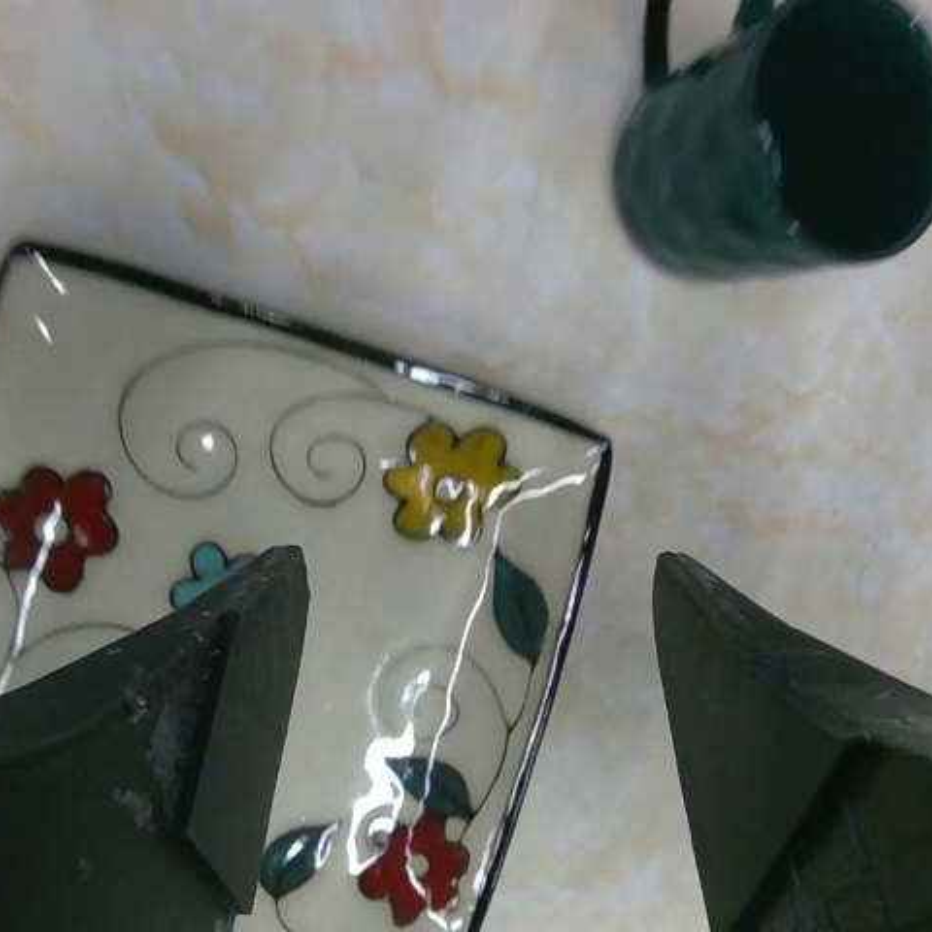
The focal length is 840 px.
From the camera's view, if the gripper moved a little rightward, would the space between it and the teal mug get smaller or larger? Answer: Smaller.
To grab the teal mug, should the operator jog the gripper to the right or left, as seen in the camera image? Answer: Right.
